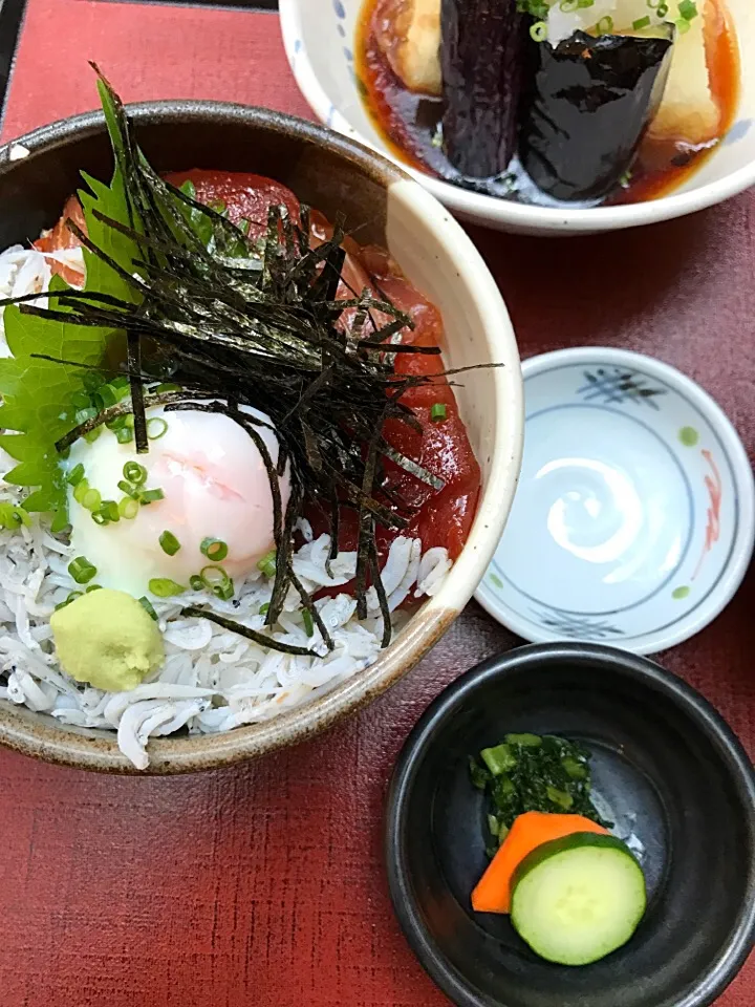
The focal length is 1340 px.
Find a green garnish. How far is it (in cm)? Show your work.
Location: (534, 778)
Endpoints: (471, 776), (589, 779)
Span in pixels = sqrt((589 - 471)^2 + (779 - 776)^2) = 118 px
True span: about 3.3 cm
Distance = focal length * true span / span in pixels = 1340 * 3.3 / 118 = 37.5 cm
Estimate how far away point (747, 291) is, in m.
0.396
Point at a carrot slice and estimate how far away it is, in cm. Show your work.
Location: (519, 850)
Endpoints: (472, 902), (581, 815)
Span in pixels = sqrt((581 - 472)^2 + (902 - 815)^2) = 139 px
True span: about 3.7 cm
Distance = focal length * true span / span in pixels = 1340 * 3.7 / 139 = 35.7 cm
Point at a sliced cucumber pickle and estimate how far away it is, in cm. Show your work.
Location: (578, 898)
Endpoints: (519, 935), (635, 860)
Span in pixels = sqrt((635 - 519)^2 + (935 - 860)^2) = 138 px
True span: about 3.6 cm
Distance = focal length * true span / span in pixels = 1340 * 3.6 / 138 = 35.0 cm
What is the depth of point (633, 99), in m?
0.359
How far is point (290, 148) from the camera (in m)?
0.325
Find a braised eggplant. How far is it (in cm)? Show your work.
Location: (590, 110)
Endpoints: (546, 192), (632, 37)
Span in pixels = sqrt((632 - 546)^2 + (192 - 37)^2) = 177 px
True span: about 4.8 cm
Distance = focal length * true span / span in pixels = 1340 * 4.8 / 177 = 36.3 cm
